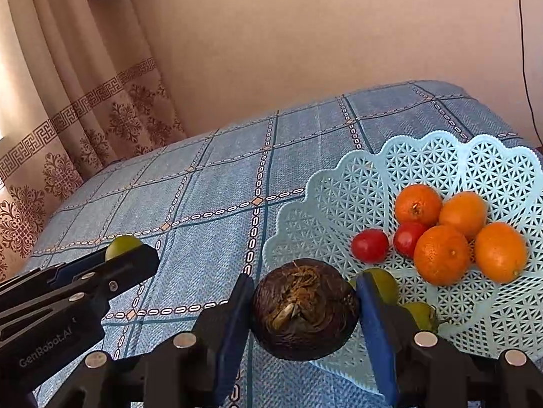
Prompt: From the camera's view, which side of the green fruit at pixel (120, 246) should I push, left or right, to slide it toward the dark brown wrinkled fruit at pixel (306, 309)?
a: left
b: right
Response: a

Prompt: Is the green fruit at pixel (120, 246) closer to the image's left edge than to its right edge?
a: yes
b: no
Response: a

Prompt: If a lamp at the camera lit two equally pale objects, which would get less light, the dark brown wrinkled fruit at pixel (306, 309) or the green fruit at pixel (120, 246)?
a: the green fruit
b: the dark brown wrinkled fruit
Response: a

